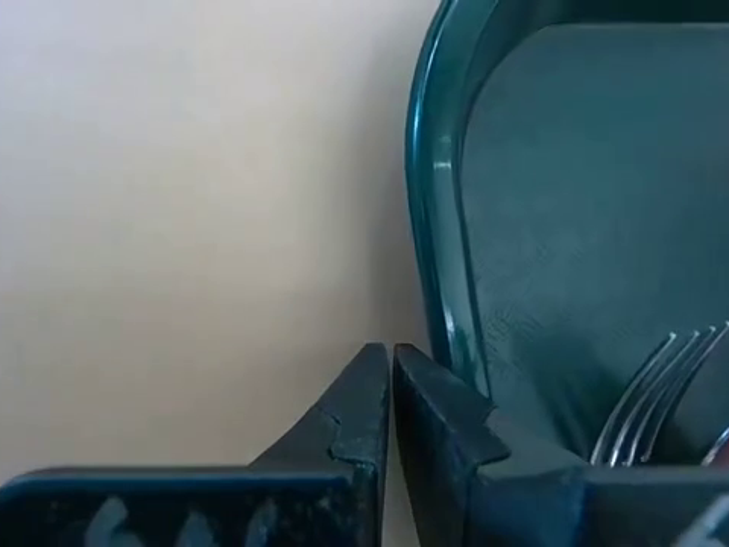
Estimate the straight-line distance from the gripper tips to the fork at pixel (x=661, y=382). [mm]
80 mm
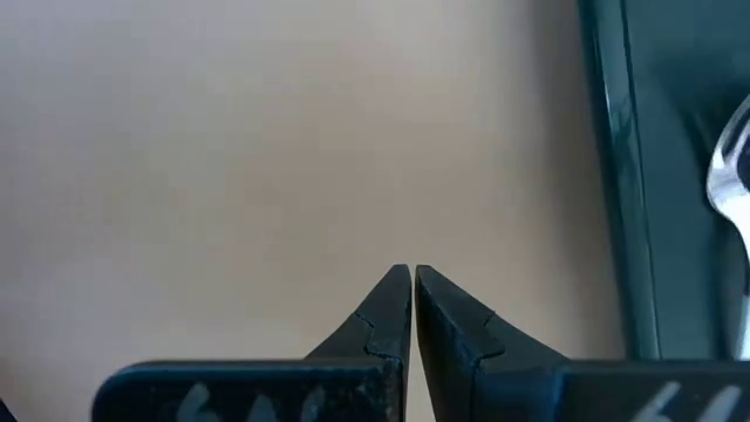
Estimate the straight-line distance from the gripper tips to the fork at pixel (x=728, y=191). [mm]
137 mm
